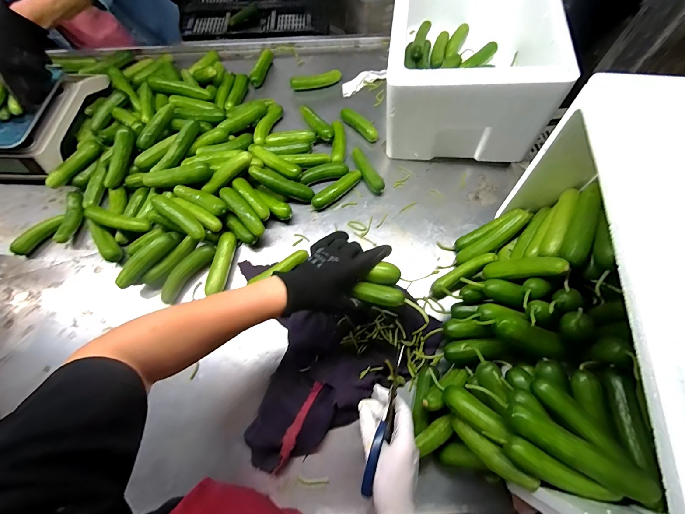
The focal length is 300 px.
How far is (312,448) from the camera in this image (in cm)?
45.9

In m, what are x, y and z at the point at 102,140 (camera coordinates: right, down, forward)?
(-0.541, -0.262, 0.683)

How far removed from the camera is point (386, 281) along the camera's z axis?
411mm

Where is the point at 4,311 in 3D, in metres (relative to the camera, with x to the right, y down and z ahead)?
(-0.649, 0.105, 0.581)

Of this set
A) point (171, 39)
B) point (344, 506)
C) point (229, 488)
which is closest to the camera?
point (229, 488)

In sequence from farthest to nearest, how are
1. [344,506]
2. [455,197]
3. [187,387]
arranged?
[455,197]
[187,387]
[344,506]

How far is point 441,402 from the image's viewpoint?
425 millimetres

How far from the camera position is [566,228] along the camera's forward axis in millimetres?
425

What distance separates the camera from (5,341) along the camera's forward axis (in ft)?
1.825

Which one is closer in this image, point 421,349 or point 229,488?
point 229,488

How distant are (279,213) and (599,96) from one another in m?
0.492

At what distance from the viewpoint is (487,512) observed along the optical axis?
1.380ft

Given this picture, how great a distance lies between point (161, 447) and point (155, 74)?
2.794 feet

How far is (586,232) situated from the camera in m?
0.398

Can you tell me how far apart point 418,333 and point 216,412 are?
1.170 ft

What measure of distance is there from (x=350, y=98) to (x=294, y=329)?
1.952ft

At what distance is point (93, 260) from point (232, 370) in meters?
0.377

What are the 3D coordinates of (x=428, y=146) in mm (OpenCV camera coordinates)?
(179, -229, 627)

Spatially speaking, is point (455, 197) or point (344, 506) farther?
point (455, 197)

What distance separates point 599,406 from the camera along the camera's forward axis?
361 millimetres

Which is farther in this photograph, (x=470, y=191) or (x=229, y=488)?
(x=470, y=191)

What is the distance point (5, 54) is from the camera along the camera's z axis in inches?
22.92

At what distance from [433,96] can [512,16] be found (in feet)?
1.447
